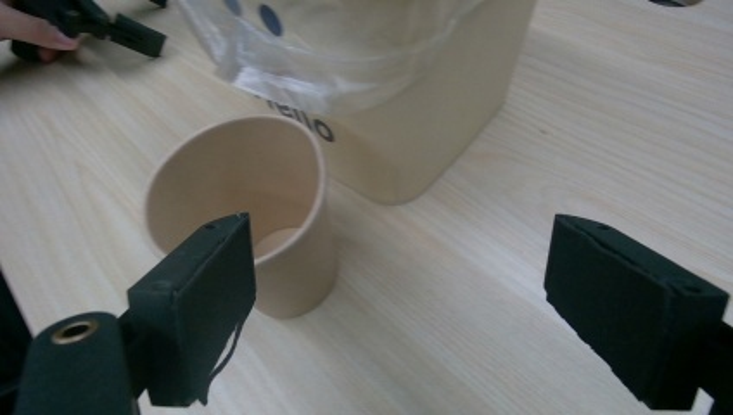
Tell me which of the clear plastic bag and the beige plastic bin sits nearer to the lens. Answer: The nearer one is the clear plastic bag.
